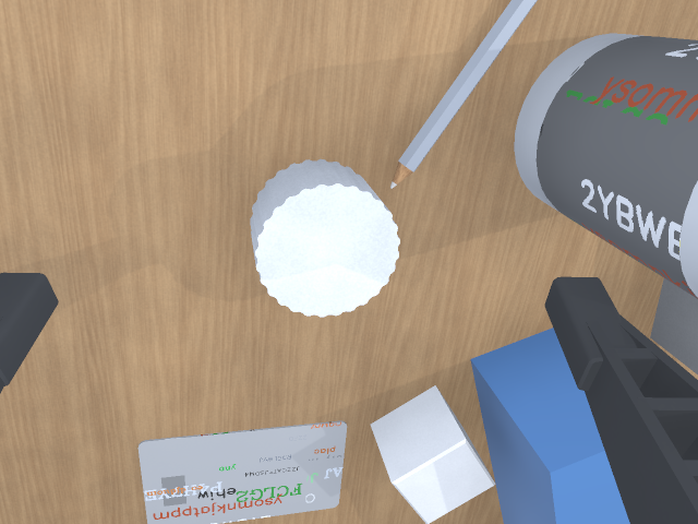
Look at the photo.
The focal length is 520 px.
At what distance from the camera does the block located at (430, 455) appear? Tell me briefly.
20.4 cm, roughly.
Any idea how far the block located at (430, 455) is from the pencil located at (461, 87)? Tell me briefly.
Approximately 13.6 cm.
So how far away from us is the spot at (432, 378) in this picture? Tell me briefly.
About 22.9 cm from the camera.
Is the spot at (502, 42) more distant from the camera than 20 cm?
no
Distance of the card located at (242, 474) from the lens? Tell me briefly.
It's 22.8 cm away.
